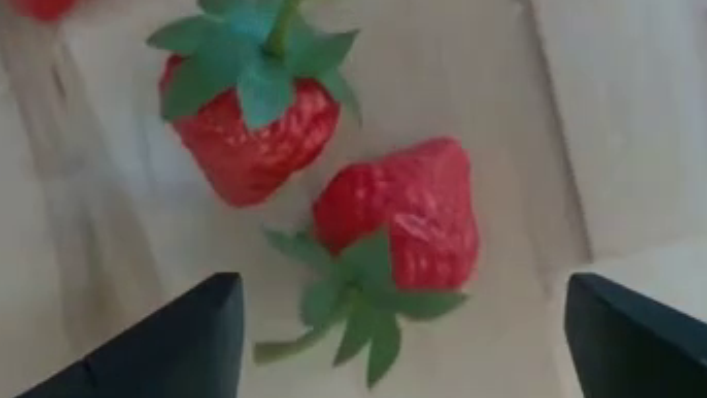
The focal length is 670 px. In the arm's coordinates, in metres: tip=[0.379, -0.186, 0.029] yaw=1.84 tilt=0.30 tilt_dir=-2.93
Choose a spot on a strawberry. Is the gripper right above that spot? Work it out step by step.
Strawberry: at (388, 248)
Spot straight below the gripper: (421, 293)
Error right in the image ≈ -0.005 m
Error up in the image ≈ 0.008 m
Image right, in the arm's axes = (cos(yaw), sin(yaw)) = (cos(1.84), sin(1.84)) = (-0.266, 0.964)
Image up, in the arm's axes = (-sin(yaw), cos(yaw)) = (-0.964, -0.266)
Move = error right × image right + error up × image up = -0.005 × (-0.266, 0.964) + 0.008 × (-0.964, -0.266) = (-0.006, -0.007) m
Goal = tip + move = (0.379, -0.186) + (-0.006, -0.007) = (0.373, -0.193) m
Length of the move = √((-0.006)² + (-0.007)²) = 0.009 m
Lined up (within 0.02 m)? 0.009 < 0.02, so yes
